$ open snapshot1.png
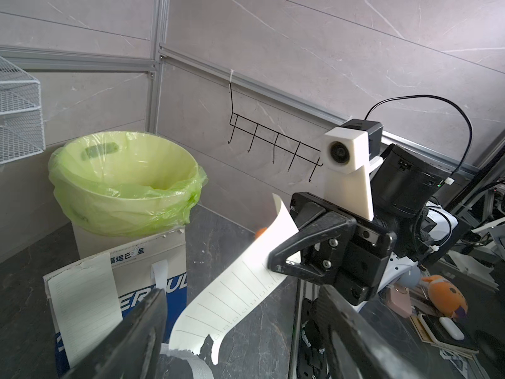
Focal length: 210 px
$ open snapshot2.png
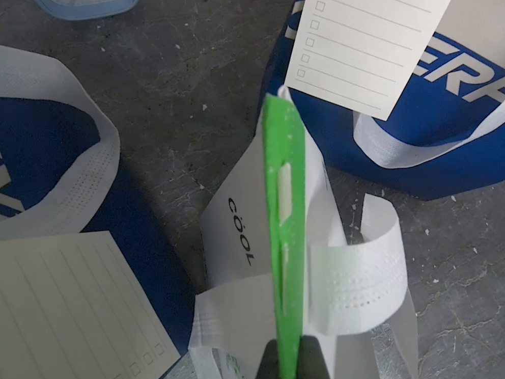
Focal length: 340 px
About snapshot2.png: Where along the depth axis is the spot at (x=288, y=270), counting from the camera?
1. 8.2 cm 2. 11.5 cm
1

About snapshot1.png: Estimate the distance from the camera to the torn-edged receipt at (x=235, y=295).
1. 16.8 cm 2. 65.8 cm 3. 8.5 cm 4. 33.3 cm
1

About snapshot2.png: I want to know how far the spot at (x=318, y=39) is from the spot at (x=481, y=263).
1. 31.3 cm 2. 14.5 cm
1

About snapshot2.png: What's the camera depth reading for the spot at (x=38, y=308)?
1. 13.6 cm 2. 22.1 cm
1

